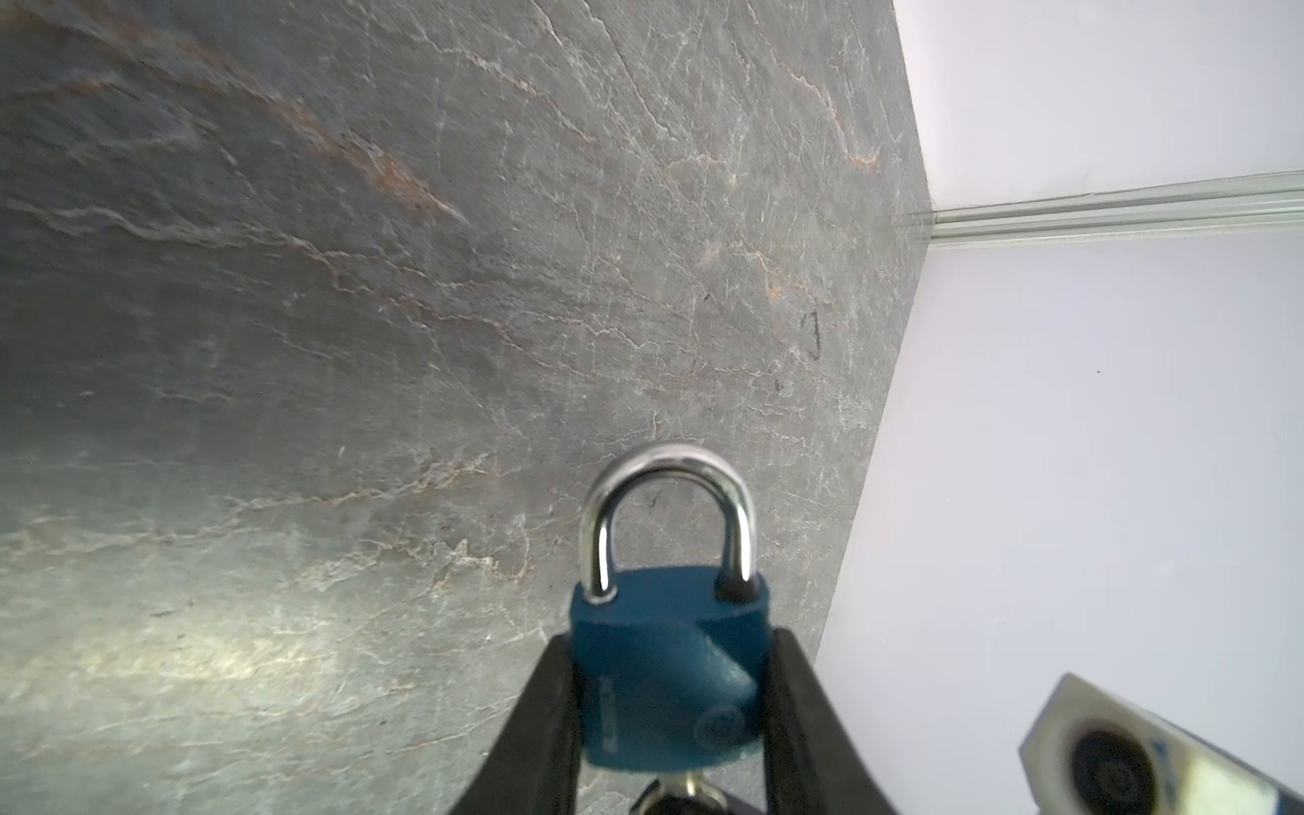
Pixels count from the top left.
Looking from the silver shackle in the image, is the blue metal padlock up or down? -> down
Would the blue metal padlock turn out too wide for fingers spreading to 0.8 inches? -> yes
